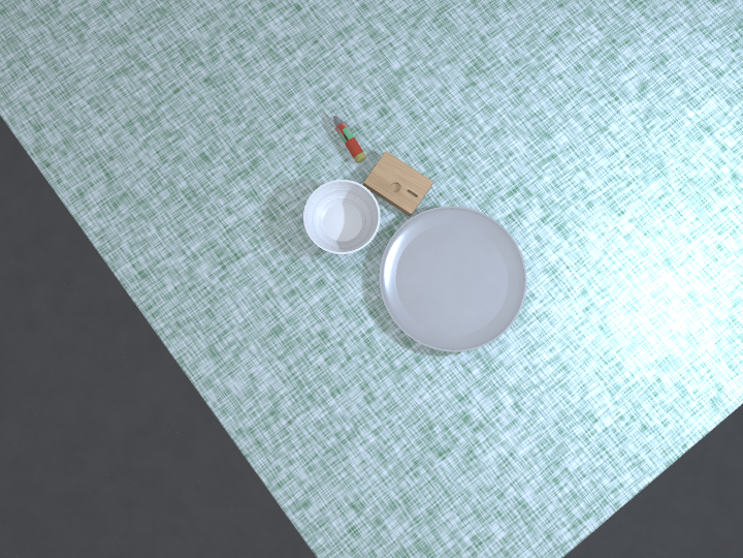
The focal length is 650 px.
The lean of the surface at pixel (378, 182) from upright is 90 deg.
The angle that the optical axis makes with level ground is 80 deg.
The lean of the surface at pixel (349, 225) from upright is 90 deg.
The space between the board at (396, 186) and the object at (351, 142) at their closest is 2cm.
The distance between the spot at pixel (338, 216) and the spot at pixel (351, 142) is 11cm.
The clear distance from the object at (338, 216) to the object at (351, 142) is 4cm.
